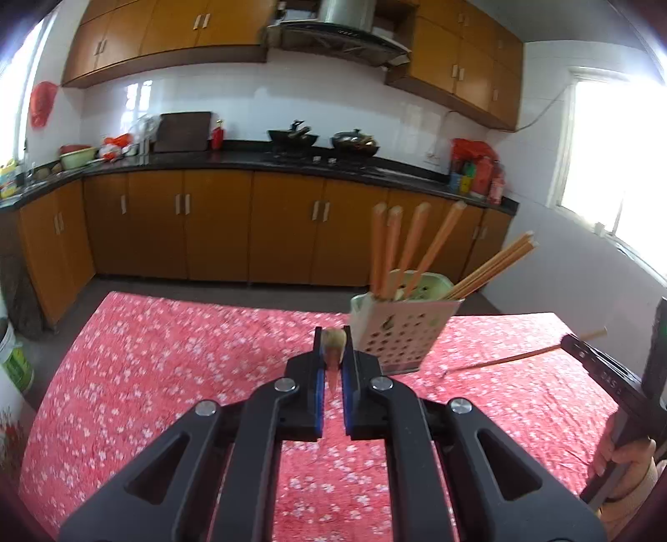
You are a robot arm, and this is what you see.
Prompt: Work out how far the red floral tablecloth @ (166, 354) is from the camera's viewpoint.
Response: About 29.5 centimetres from the camera.

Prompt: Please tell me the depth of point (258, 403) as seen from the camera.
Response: Around 6.6 centimetres.

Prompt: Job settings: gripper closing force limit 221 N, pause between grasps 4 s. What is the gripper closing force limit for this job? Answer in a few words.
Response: 221 N

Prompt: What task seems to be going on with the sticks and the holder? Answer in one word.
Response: Sorting

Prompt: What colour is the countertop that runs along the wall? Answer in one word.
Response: Black

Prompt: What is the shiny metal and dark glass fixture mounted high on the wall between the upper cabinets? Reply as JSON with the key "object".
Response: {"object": "range hood"}

